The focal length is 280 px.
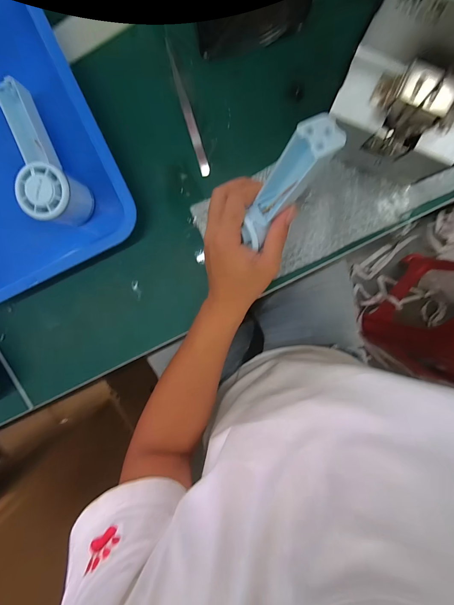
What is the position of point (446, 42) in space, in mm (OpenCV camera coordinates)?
(170, -201, 215)

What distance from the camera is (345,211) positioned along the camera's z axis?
327 mm

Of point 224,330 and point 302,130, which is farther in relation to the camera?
point 224,330

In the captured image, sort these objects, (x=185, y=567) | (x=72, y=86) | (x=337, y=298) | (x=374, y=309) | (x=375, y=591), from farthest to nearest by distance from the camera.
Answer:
(x=374, y=309) → (x=337, y=298) → (x=72, y=86) → (x=185, y=567) → (x=375, y=591)

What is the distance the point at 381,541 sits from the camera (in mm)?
162

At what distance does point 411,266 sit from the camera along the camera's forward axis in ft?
3.04

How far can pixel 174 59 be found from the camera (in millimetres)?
312

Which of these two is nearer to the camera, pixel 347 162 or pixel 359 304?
pixel 347 162

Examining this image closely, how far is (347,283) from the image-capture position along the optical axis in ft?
1.69

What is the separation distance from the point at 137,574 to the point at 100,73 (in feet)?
1.58

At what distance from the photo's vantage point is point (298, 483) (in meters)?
0.21

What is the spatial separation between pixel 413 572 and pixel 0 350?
473 millimetres

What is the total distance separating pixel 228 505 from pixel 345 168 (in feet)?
1.17

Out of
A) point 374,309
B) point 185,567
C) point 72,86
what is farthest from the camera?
point 374,309

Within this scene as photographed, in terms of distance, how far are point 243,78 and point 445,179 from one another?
254mm

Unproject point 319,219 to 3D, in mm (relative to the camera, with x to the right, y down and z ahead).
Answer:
(108, -97, 323)

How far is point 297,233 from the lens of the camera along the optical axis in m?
0.33

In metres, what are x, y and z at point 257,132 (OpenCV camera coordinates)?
(0.035, -0.195, 0.318)

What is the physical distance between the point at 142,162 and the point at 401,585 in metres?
0.42

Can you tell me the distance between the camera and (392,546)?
15.9cm

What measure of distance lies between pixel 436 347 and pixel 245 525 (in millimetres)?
978

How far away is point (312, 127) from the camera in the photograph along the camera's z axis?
0.19 metres

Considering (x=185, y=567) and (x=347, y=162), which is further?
(x=347, y=162)
